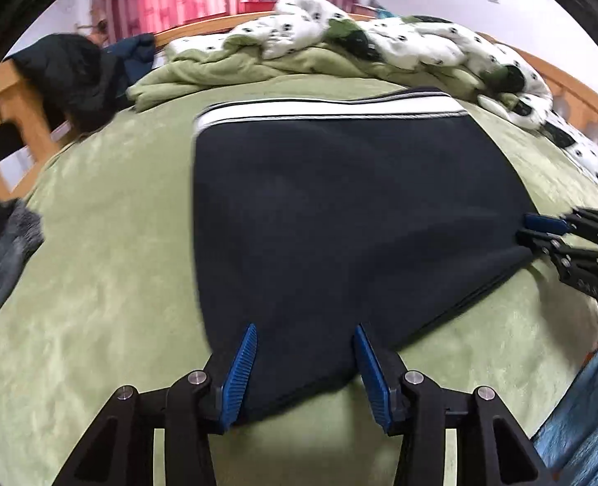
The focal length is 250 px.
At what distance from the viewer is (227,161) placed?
0.197 meters

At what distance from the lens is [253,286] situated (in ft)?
0.489

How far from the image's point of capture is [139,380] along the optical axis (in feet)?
0.398

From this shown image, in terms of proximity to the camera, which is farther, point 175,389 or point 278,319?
point 278,319

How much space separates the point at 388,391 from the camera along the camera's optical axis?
6.7 centimetres

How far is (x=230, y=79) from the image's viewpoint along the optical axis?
23.35 inches

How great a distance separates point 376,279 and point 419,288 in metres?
0.030

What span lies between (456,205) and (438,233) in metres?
0.042

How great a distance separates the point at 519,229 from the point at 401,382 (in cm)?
21.6

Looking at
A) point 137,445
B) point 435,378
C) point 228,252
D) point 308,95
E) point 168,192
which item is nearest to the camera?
point 137,445

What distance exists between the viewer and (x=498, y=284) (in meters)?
0.162

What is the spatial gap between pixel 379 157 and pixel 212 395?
0.685ft

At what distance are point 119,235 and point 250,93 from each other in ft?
1.520

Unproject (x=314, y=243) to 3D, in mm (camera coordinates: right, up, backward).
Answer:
(10, 0, -161)

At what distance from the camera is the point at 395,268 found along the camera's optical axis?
153 mm

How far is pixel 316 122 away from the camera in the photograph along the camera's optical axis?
0.223 metres

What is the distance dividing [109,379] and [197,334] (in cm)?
7.8

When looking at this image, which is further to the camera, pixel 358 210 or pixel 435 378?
pixel 358 210

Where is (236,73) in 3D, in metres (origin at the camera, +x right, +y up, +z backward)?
(-0.176, 0.481, -0.584)

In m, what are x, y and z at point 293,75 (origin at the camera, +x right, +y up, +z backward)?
(-0.018, 0.490, -0.623)

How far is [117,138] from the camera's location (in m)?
0.437

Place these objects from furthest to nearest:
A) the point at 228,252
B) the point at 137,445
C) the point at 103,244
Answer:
the point at 103,244 > the point at 228,252 > the point at 137,445

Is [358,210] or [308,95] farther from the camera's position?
[308,95]
